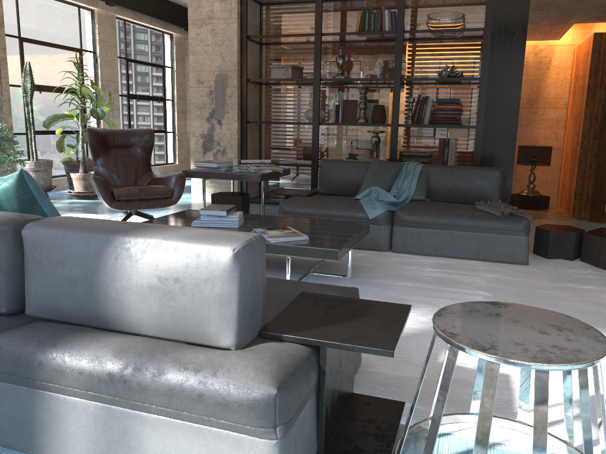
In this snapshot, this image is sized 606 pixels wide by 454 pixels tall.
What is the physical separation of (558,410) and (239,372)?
1.27 meters

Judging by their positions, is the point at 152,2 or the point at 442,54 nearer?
the point at 442,54

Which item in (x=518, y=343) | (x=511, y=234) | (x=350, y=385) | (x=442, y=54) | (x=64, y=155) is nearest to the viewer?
(x=518, y=343)

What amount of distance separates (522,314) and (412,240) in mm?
2653

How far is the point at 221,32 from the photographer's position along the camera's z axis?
638cm

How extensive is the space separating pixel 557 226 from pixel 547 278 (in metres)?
0.88

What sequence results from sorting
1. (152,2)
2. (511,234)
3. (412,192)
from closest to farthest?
(511,234), (412,192), (152,2)

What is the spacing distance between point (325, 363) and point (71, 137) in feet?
24.7

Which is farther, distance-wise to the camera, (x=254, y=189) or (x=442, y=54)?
(x=254, y=189)

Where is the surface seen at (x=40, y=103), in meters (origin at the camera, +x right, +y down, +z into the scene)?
(-3.67, -1.73, 7.33)

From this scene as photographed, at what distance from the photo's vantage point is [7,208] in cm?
197

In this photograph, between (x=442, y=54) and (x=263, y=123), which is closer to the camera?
(x=442, y=54)

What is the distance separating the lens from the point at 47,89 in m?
7.41

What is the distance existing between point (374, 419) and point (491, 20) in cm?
496

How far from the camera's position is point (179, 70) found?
34.4 ft

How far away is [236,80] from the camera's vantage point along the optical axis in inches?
253

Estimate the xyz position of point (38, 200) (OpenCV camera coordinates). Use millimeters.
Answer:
(-1009, -103, 1999)

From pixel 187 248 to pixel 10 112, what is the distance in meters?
6.46

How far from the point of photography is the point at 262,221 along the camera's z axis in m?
3.78

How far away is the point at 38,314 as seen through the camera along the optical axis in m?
1.71

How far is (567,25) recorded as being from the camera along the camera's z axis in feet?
28.2

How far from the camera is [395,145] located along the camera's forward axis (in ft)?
19.8

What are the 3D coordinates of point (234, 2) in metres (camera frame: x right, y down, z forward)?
(-0.82, -2.68, 6.26)
